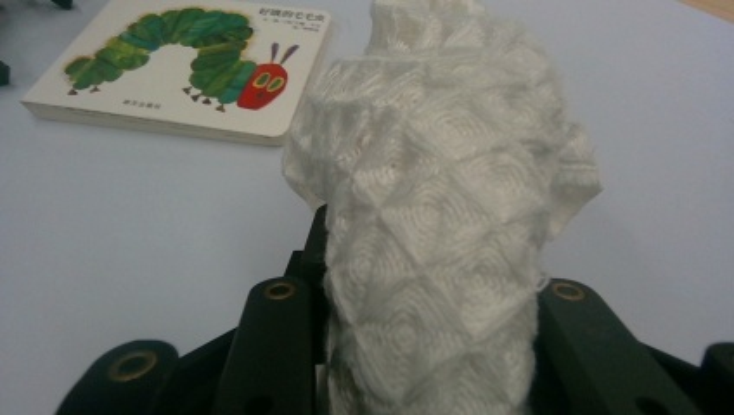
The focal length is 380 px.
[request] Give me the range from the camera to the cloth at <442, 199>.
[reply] approximately 2.4 in
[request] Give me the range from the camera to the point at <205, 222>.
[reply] approximately 8.2 in
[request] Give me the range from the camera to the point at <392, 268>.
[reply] approximately 2.4 in
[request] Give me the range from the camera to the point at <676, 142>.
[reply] approximately 8.9 in
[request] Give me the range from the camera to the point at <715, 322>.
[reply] approximately 6.8 in
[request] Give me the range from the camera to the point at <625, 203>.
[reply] approximately 8.1 in
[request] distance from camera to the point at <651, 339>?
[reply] approximately 6.7 in
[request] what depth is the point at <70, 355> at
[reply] approximately 6.8 in
